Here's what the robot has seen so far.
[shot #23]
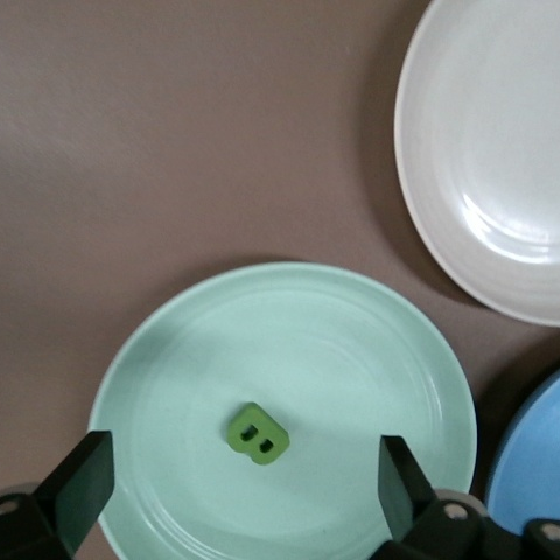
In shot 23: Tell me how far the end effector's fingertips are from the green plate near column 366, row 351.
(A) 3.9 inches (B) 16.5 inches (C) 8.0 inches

A

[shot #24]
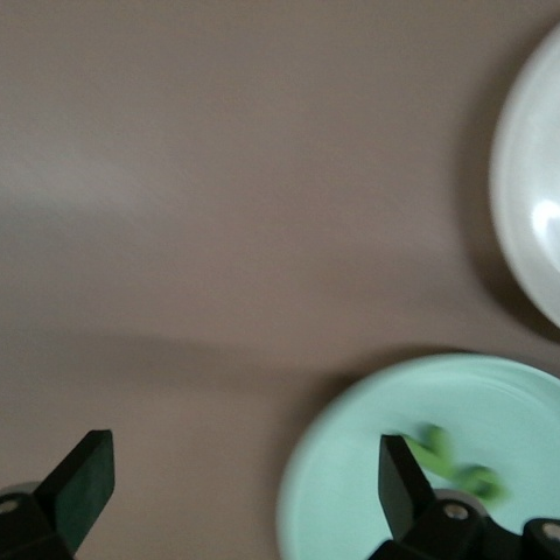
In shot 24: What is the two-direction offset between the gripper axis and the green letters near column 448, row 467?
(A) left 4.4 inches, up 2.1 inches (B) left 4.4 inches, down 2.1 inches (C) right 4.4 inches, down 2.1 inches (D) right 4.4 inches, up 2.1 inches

C

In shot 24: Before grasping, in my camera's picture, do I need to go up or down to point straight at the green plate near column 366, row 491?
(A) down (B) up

A

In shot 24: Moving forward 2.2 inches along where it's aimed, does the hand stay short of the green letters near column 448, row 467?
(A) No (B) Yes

B

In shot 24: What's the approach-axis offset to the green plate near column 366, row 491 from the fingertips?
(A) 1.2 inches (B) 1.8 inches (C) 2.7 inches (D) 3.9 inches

D

